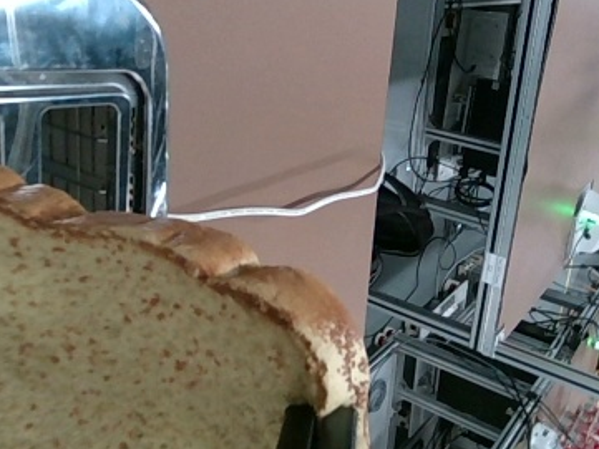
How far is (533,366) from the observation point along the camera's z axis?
61.63 inches

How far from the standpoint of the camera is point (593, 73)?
1.610 metres

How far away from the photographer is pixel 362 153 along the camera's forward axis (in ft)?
2.625

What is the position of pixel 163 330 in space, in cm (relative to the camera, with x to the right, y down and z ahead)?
(-3.5, 2.7, 17.2)

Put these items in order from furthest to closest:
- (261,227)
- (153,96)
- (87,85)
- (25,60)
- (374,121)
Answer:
1. (374,121)
2. (261,227)
3. (153,96)
4. (87,85)
5. (25,60)

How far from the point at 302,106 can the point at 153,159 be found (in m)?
0.389

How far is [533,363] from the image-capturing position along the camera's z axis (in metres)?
1.566

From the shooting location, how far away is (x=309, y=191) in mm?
731

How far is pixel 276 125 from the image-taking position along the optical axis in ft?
2.144

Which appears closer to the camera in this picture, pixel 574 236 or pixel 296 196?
pixel 296 196

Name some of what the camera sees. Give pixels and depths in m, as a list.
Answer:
- speckled bread (128, 371): 0.181 m

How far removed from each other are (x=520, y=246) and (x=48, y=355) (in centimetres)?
142.7

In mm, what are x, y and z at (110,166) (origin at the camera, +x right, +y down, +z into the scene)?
(-84, -26, 297)

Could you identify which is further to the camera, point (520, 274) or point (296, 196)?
point (520, 274)

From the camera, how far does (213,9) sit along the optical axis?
21.53 inches

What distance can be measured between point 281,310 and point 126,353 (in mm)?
52

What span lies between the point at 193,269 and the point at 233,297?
0.045 feet

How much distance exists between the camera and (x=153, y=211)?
12.44 inches
